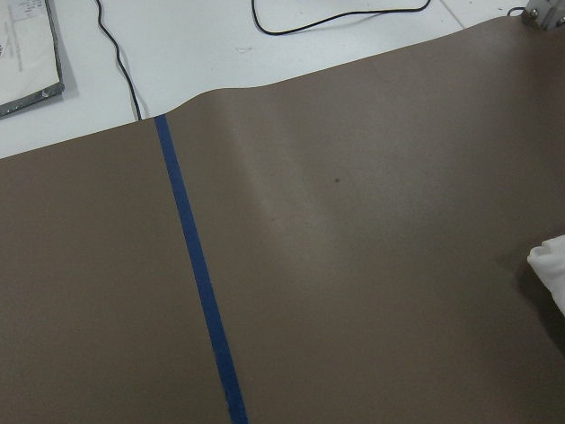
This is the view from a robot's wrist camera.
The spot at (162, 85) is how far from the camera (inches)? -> About 20.7 inches from the camera.
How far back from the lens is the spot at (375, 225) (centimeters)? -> Roughly 30.9 centimeters from the viewpoint.
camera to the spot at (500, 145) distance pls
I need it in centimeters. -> About 33.9 centimeters.
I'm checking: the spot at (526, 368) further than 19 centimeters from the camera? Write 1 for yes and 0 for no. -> 1
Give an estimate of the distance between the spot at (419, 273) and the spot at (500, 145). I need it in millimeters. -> Around 136 millimeters, point to point.
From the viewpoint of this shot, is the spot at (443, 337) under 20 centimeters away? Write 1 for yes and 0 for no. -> 0
